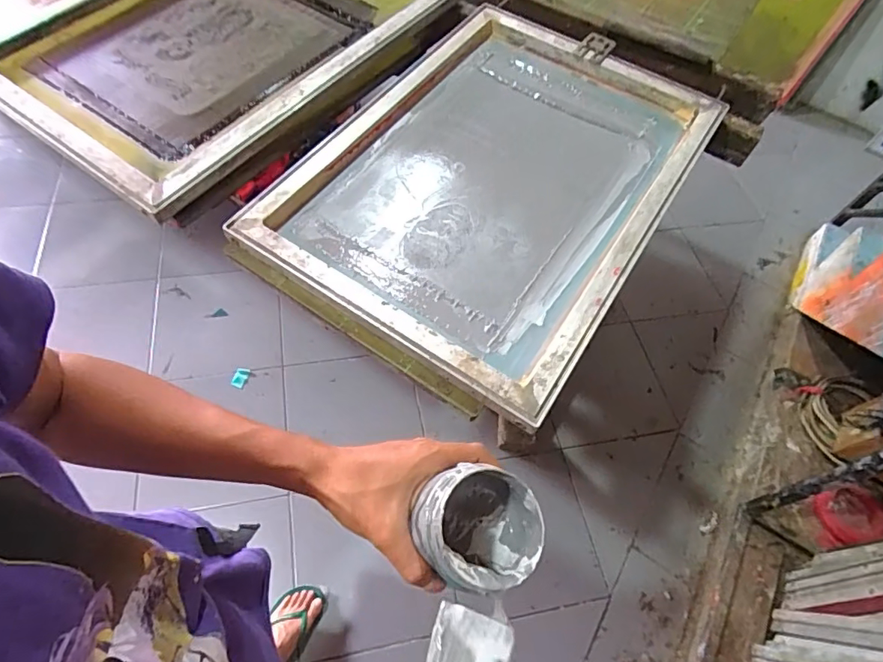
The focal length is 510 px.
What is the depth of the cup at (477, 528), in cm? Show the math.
Endpoints: (409, 528), (544, 528)
Real size ≈ 9.5 cm
Size in pixels = 544 - 409 = 135 px
Distance from the camera = focal length · real size / size in pixels = 510 · 9.5 / 135 = 35.9 cm
